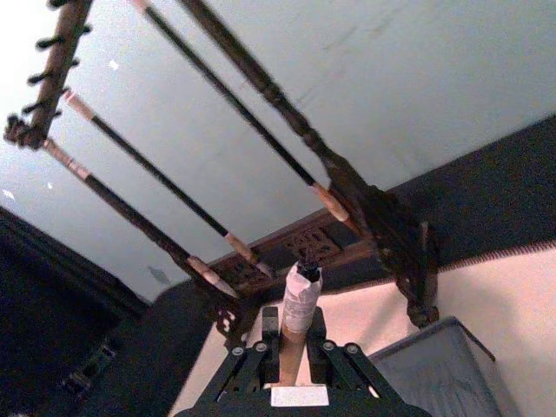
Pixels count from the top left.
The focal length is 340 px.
The point at (380,167) appears at a camera distance of 43.6 cm.
The distance between the lens and the point at (495,142) is 35.2 cm.
Measured from the camera, the closer of the point at (77,241) and the point at (493,114) is the point at (493,114).
The point at (519,89) appears at a camera distance of 32.3 cm.
